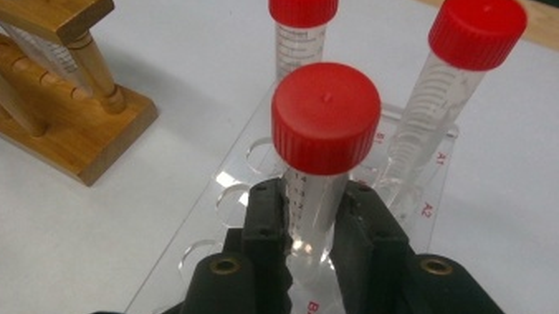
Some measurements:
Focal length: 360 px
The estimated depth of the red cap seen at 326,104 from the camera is 0.05 m.
